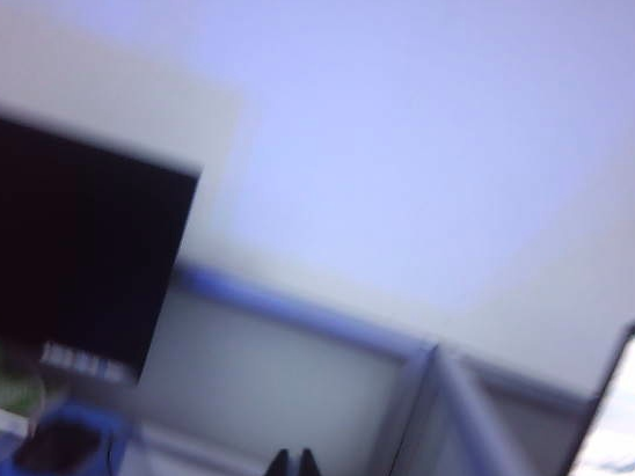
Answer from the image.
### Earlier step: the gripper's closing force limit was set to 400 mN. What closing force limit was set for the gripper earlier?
The closing force limit was set to 400 mN.

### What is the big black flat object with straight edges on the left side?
It looks like a monitor with a dark screen.

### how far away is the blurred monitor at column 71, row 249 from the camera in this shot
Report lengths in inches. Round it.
29 inches

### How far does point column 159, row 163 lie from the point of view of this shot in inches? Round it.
29 inches

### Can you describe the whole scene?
This is a blurry, tilted view of what looks like an office workspace, with a pale wall above bluish-framed partition panels. A dark screen is on the left, and part of a bright screen with a dark edge shows at the right. Some blurry items, including something blue, sit in the lower left corner, and small dark tips poke up at the bottom edge.

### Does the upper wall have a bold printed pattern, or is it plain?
The upper wall is plain, with only soft bluish and cream shading across it.

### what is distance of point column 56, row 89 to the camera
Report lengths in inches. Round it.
33 inches

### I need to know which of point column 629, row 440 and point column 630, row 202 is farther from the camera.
point column 630, row 202

